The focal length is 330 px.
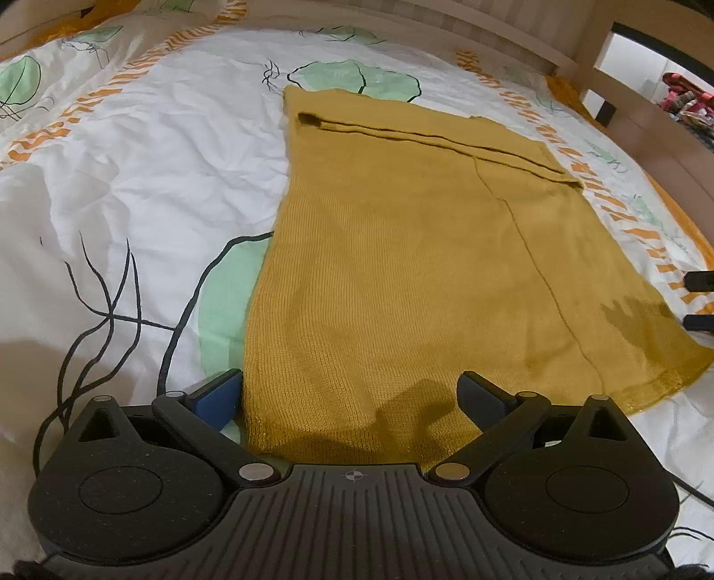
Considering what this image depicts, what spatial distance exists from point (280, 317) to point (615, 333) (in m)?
0.249

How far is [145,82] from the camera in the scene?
35.9cm

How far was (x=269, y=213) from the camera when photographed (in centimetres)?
21.0

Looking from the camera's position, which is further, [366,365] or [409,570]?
[366,365]

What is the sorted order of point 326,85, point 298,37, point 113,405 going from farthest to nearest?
point 298,37
point 326,85
point 113,405

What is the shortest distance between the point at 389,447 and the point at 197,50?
74.5cm

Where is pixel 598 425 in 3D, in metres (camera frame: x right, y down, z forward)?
(0.072, 0.038, 0.073)

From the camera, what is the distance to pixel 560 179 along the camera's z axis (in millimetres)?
380

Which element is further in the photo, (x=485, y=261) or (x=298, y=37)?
(x=298, y=37)

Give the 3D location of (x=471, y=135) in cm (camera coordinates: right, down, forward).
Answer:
(15.5, -21.4, 38.3)

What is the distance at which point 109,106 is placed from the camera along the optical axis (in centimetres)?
29.2

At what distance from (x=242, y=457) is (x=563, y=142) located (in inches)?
30.73

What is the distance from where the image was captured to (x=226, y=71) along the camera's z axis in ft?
1.358

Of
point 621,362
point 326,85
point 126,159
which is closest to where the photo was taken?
point 621,362

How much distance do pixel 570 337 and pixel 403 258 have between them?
0.129m

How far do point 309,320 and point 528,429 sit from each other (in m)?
0.113

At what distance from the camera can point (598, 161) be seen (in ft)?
1.824

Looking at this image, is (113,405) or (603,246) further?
(603,246)

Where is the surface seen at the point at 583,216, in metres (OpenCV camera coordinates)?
(0.283, -0.101, 0.329)

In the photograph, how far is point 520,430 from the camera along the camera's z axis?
7.4 centimetres

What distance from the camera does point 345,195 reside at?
0.243 meters

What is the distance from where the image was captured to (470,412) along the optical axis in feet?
0.398

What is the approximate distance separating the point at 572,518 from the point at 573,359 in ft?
0.558
